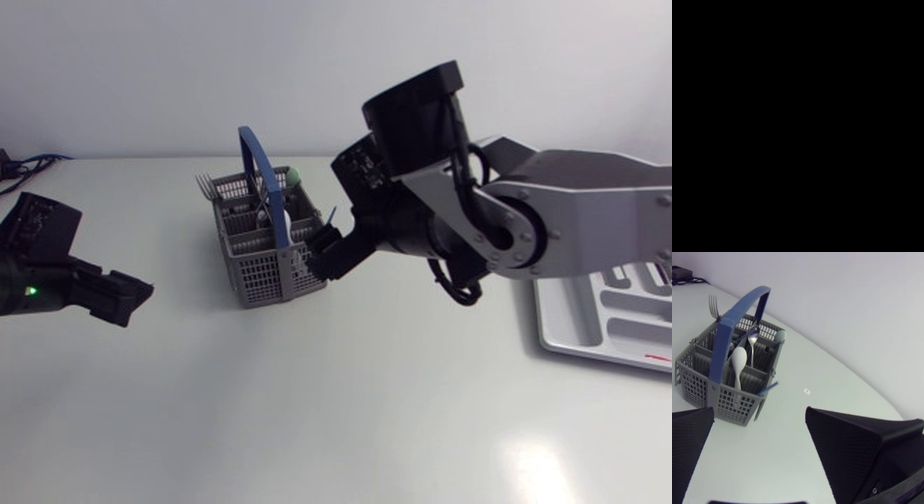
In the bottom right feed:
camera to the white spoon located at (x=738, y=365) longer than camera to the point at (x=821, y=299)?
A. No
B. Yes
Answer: A
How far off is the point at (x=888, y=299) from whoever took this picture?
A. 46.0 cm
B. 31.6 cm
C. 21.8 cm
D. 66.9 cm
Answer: A
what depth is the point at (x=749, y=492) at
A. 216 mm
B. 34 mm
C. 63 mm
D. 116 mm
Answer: A
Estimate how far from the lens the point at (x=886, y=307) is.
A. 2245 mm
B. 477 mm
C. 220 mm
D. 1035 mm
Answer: B
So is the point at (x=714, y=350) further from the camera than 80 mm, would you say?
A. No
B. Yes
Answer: B
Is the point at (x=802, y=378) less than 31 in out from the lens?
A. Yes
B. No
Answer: A
